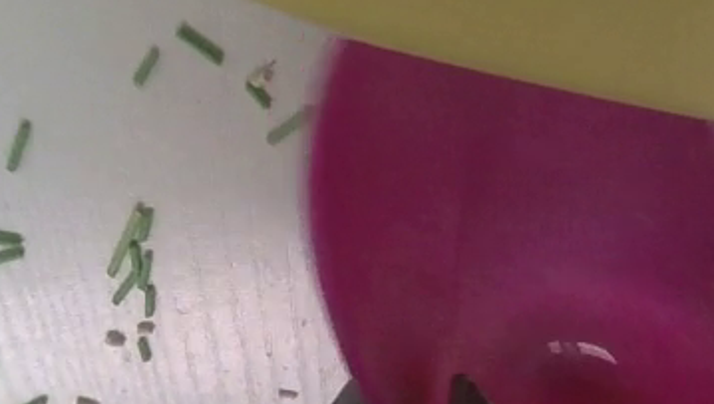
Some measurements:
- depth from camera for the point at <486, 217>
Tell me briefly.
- The point at <486, 217> lies at roughly 0.158 m from the camera.
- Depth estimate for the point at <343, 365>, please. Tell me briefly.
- The distance between the lens and the point at <343, 365> is 0.173 m.
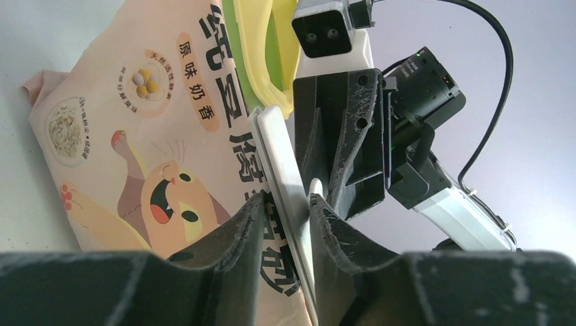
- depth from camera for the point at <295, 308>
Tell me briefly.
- The point at <295, 308> lies at roughly 0.150 m from the camera.
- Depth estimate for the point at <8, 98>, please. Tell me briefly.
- The distance between the lens and the point at <8, 98> is 0.215 m.
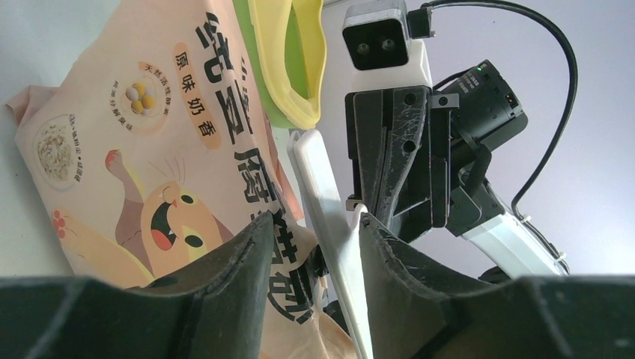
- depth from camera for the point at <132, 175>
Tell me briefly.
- The point at <132, 175> lies at roughly 0.173 m from the camera.
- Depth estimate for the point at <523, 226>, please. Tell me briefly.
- The distance between the lens and the point at <523, 226> is 0.379 m.
